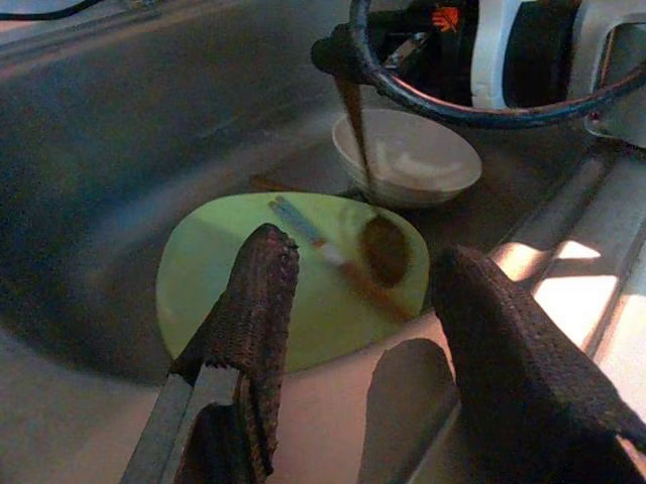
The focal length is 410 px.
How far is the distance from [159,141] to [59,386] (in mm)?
312

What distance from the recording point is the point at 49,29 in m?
0.311

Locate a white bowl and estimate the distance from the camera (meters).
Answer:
[406,157], 0.418 meters

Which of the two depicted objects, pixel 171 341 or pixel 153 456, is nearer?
pixel 153 456

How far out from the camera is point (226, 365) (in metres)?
0.063

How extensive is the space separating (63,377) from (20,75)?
269 mm

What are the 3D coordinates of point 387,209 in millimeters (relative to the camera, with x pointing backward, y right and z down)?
(-378, 56, -32)

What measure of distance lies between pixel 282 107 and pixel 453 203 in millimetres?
216

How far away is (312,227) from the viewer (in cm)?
35.5

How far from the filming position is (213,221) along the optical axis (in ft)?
1.172

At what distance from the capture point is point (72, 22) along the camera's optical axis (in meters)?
0.322

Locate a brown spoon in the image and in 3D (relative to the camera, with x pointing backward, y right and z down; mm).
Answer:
[384, 249], at (-341, 48, 5)

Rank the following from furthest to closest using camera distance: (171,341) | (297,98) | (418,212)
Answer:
(297,98), (418,212), (171,341)

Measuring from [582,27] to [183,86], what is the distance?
32.9cm

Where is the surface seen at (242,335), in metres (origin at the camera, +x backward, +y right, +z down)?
(-0.067, -0.014, 0.015)

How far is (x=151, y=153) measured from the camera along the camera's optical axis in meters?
0.373

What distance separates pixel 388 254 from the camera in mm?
337

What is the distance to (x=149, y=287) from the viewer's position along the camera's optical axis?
318mm

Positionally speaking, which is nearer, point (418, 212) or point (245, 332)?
point (245, 332)
